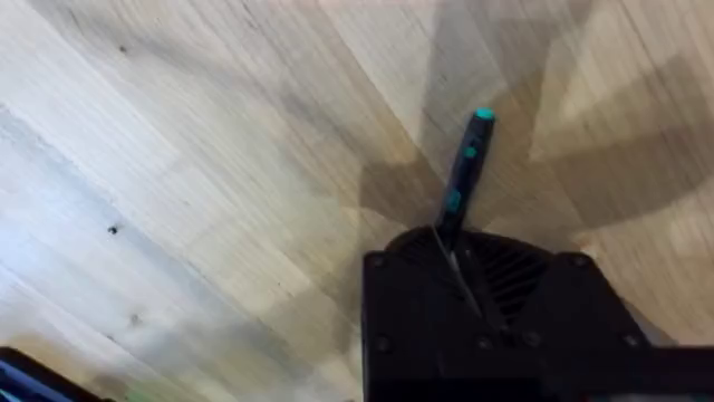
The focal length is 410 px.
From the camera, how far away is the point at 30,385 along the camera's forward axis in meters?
0.271

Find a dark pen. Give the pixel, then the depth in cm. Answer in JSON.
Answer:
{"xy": [465, 168], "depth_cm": 18.5}

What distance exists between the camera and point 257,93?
6.87 inches

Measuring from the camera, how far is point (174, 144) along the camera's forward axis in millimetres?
188

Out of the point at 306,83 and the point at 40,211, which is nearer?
the point at 306,83

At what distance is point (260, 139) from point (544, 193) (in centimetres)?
13.7

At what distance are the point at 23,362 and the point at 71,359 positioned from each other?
30mm

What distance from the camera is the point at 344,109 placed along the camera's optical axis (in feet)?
0.581

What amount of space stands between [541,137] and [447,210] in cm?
5.3

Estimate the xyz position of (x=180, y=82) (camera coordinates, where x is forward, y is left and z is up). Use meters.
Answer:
(0.173, 0.074, 0.052)

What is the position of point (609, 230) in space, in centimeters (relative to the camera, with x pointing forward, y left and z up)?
(20.5, -12.9, -1.3)

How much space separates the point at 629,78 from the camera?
166mm

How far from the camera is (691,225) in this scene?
201 millimetres

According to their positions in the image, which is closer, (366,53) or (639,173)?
(366,53)

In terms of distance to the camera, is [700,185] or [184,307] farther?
[184,307]

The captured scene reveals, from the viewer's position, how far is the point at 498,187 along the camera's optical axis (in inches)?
7.64

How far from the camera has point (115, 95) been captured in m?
0.177

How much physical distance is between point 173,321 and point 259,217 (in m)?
0.099
